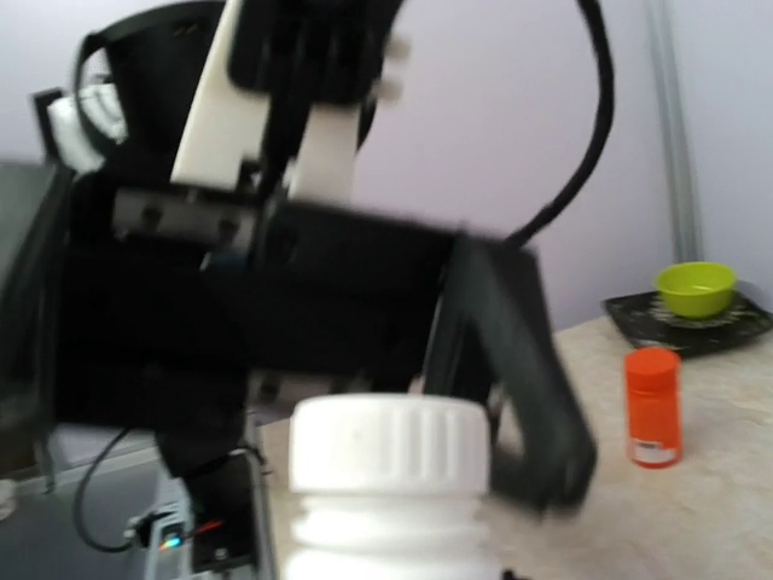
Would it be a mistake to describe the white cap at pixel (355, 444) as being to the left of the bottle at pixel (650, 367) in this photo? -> no
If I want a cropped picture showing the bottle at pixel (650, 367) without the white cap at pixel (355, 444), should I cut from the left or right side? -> left
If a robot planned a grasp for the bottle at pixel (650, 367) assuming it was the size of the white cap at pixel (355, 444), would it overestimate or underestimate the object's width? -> underestimate
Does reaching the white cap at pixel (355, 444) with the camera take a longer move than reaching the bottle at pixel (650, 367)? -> no
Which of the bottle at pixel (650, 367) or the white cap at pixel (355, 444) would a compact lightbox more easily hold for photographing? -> the white cap
